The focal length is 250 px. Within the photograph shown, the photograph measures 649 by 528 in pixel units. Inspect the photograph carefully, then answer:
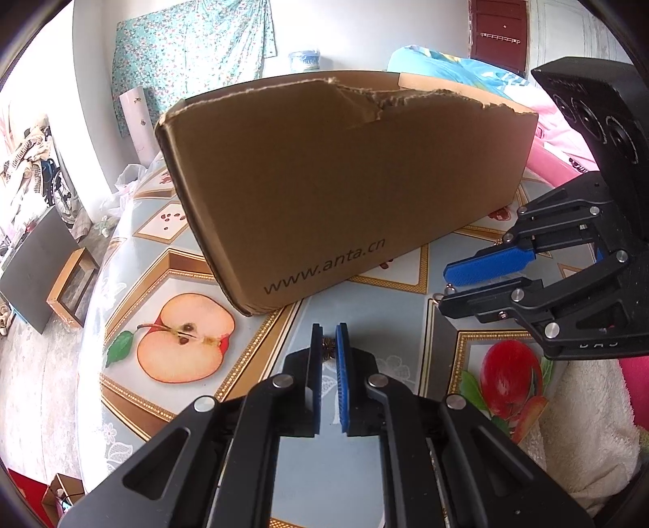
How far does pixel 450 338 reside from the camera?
0.124m

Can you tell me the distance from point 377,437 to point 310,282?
89 millimetres

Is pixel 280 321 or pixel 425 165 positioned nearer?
pixel 425 165

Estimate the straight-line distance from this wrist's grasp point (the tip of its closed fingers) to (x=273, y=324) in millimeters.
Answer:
30

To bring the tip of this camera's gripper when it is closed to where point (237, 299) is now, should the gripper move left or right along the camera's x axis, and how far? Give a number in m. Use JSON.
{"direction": "left", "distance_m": 0.045}

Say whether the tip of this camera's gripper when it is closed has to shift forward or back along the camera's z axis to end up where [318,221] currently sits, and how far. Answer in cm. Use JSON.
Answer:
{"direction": "back", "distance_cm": 1.9}

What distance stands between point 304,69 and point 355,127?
6.514ft

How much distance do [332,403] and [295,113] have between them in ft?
0.395

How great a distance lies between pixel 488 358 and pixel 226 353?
147mm

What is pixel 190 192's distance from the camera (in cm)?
7.4

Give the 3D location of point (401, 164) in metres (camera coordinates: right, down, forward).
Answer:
(0.037, -0.053, 0.109)

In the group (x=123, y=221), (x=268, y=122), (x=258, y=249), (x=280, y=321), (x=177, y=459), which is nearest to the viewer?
(x=177, y=459)

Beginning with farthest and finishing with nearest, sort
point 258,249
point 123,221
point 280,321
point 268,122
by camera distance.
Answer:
point 123,221 → point 280,321 → point 258,249 → point 268,122

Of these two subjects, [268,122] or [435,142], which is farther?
[435,142]

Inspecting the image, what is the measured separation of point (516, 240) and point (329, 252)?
0.363ft

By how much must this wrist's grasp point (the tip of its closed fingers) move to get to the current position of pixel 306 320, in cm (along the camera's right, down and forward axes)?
(-1.0, -0.8, 0.8)

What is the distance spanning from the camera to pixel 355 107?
78 mm

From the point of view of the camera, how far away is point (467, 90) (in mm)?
195

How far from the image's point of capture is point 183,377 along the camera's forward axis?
11.3 centimetres

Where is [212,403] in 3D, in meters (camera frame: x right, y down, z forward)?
(-0.035, 0.040, 0.065)

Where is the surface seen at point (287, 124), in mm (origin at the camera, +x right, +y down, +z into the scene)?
(-13, -51, 73)

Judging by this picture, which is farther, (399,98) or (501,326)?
(501,326)

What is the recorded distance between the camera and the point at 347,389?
76mm

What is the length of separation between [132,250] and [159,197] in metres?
0.104

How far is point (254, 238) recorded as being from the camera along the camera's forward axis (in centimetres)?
10.1

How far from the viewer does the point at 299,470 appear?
84 millimetres

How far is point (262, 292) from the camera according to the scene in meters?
0.126
